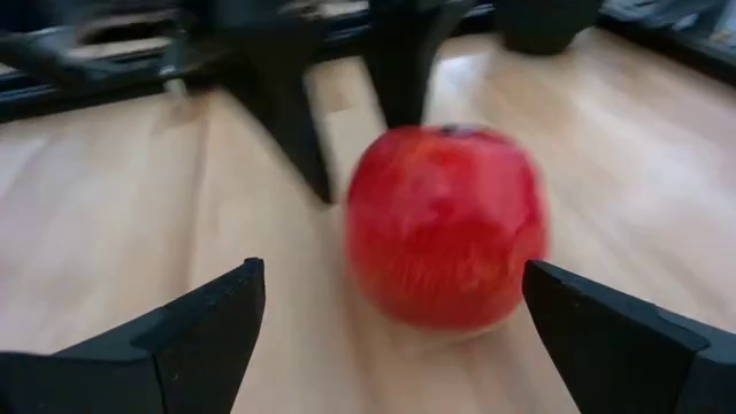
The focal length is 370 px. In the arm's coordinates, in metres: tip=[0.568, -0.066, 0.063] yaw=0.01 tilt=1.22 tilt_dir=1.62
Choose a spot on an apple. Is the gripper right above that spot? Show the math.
Apple: at (443, 224)
Going straight down, the gripper lands at: (403, 312)
Gap right in the image ≈ 0.014 m
Gap up in the image ≈ 0.016 m
Image right, in the arm's axes = (cos(yaw), sin(yaw)) = (cos(0.01), sin(0.01)) = (1.000, 0.010)
Image up, in the arm's axes = (-sin(yaw), cos(yaw)) = (-0.010, 1.000)
Move = gap right × image right + gap up × image up = 0.014 × (1.000, 0.010) + 0.016 × (-0.010, 1.000) = (0.014, 0.016) m
New position = tip + move = (0.568, -0.066) + (0.014, 0.016) = (0.582, -0.050) m
Distance to move = √(0.014² + 0.016²) = 0.021 m
Lined up (within 0.02 m)? 0.021 ≥ 0.02, so no
